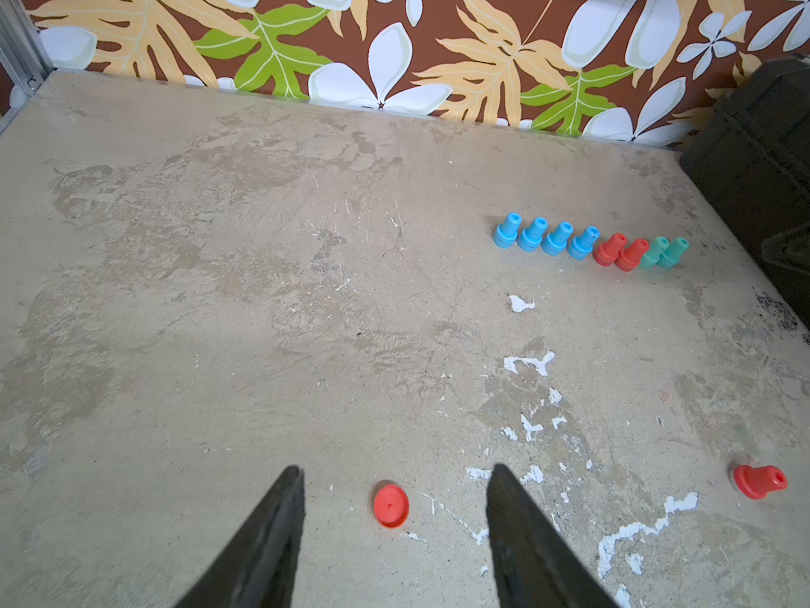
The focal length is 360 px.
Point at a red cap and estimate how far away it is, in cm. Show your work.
Location: (391, 507)
Edges: (377, 492), (405, 520)
Apparent span = √((405 - 377)² + (520 - 492)²) = 40 px
Real span ≈ 2.8 cm
Depth = focal length × real span / apparent span = 360 × 2.8 / 40 = 25.2 cm
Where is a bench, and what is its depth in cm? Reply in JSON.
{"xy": [169, 329], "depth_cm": 30.8}
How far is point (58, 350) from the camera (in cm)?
28.2
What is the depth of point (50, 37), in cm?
46.6
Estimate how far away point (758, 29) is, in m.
0.57
